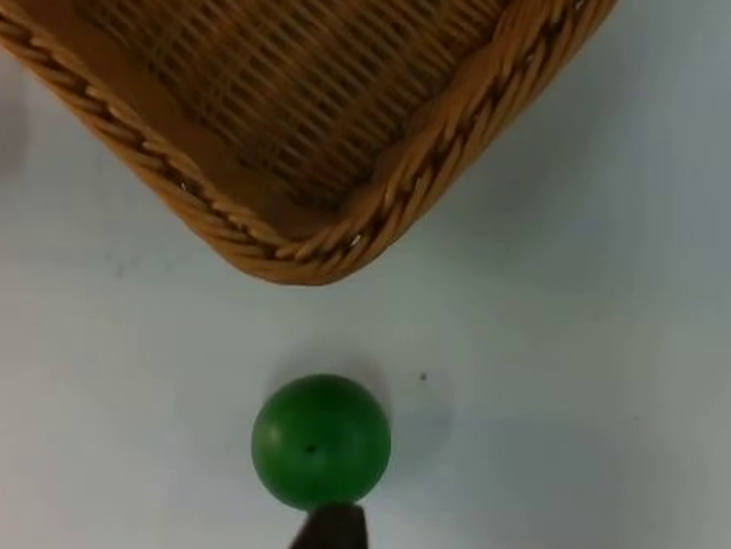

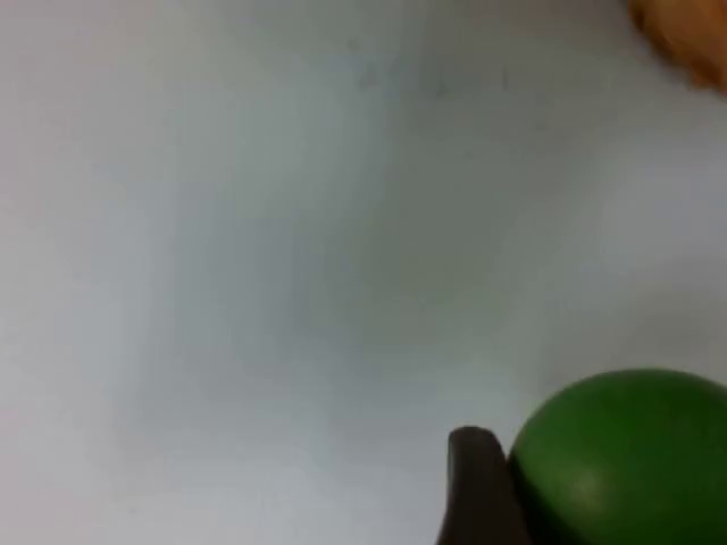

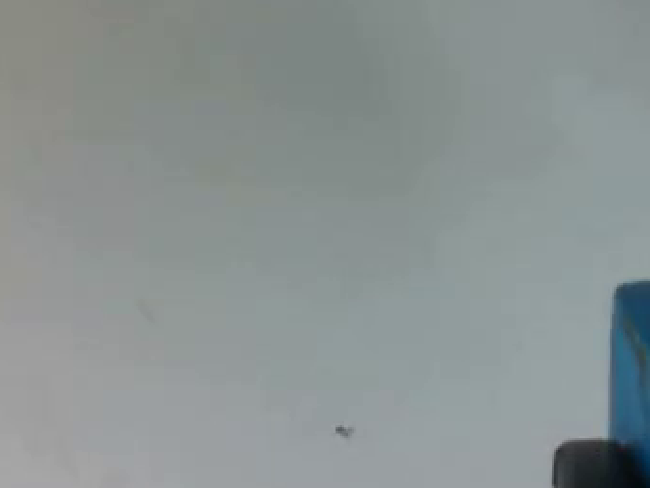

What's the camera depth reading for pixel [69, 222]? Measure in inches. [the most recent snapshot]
The image puts pixel [69, 222] at a depth of 10.4 inches.
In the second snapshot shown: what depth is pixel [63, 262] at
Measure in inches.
As far as I can tell, pixel [63, 262] is 6.1 inches from the camera.
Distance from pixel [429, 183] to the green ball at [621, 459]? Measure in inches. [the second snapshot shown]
Straight-line distance, the green ball at [621, 459] to pixel [429, 183]: 3.1 inches.
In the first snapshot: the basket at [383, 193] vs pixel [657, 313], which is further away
For the basket at [383, 193] versus pixel [657, 313], the deeper object is pixel [657, 313].
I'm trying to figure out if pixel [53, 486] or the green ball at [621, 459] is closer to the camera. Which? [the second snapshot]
From the camera's viewpoint, the closer of pixel [53, 486] and the green ball at [621, 459] is the green ball at [621, 459].
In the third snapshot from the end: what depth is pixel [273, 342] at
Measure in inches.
Pixel [273, 342] appears at a camera distance of 13.6 inches.
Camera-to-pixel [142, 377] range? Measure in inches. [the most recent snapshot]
From where the picture was taken, pixel [142, 377] is about 10.7 inches away.
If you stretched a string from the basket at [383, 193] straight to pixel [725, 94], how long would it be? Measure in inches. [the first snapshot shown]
A straight line from the basket at [383, 193] to pixel [725, 94] would be 5.6 inches long.
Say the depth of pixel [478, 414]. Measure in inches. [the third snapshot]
From the lens, pixel [478, 414] is about 10.8 inches away.
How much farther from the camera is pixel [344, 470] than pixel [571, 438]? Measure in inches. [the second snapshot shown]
From the camera, pixel [344, 470] is more distant than pixel [571, 438] by 2.2 inches.
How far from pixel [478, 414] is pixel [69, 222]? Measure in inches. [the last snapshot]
distance from pixel [69, 222] to pixel [478, 414] is roughly 4.1 inches
